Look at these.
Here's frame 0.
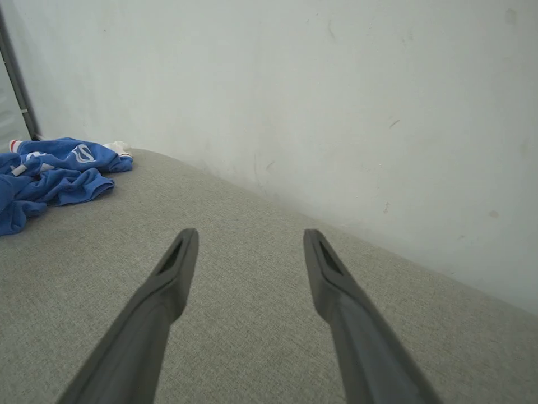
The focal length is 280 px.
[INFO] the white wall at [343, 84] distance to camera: 15.9 in
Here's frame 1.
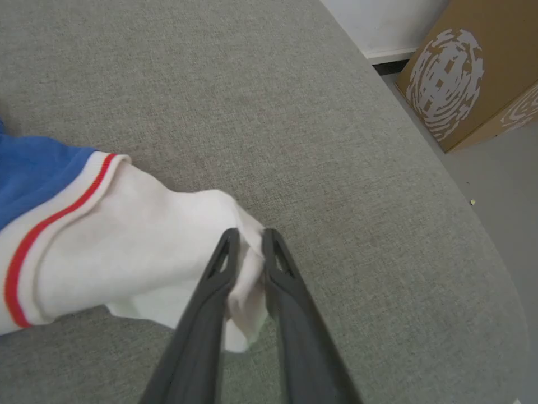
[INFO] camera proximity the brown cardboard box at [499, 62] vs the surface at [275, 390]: the surface at [275, 390]
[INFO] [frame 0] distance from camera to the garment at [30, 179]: 12.9 in
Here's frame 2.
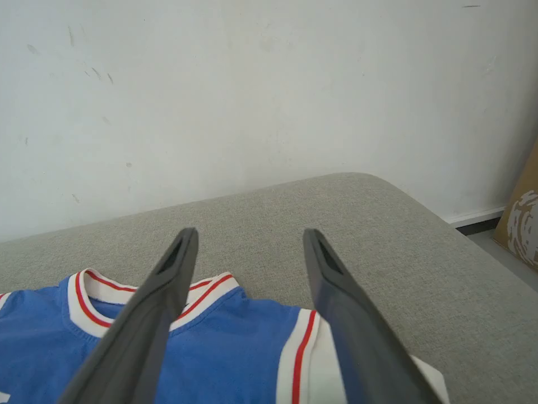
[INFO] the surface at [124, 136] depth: 18.8 in
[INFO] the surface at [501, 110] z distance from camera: 24.1 in
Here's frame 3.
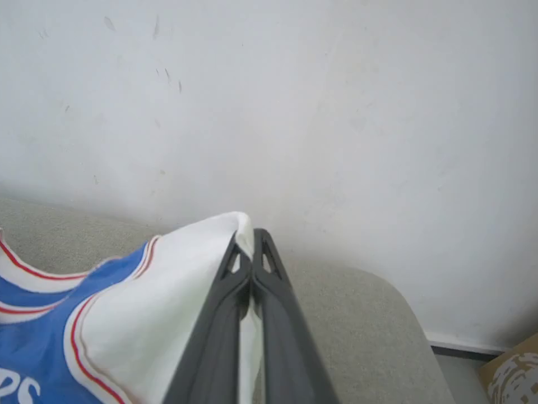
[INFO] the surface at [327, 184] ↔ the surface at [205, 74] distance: 10.0 in
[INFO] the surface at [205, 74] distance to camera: 14.7 in
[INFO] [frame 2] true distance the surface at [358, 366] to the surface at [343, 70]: 20.6 in
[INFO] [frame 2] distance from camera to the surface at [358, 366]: 2.5 in
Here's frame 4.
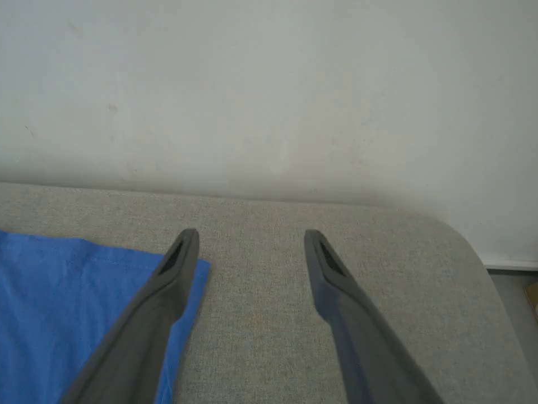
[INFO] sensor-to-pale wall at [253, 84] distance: 10.9 in
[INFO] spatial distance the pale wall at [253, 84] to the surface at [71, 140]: 10.1 in
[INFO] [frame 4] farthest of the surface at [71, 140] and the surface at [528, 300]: the surface at [528, 300]
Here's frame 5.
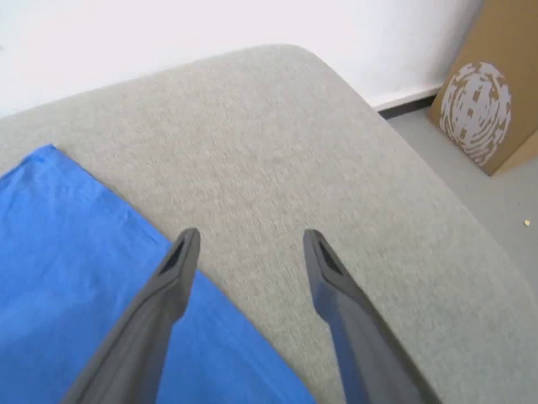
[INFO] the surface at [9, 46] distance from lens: 14.6 in
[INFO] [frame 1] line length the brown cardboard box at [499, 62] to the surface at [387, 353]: 24.5 in
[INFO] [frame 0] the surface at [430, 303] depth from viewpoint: 10.7 in
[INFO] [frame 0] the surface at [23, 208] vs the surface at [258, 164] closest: the surface at [23, 208]
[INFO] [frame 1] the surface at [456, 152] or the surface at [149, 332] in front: the surface at [149, 332]
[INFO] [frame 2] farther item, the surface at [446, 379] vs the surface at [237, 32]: the surface at [237, 32]
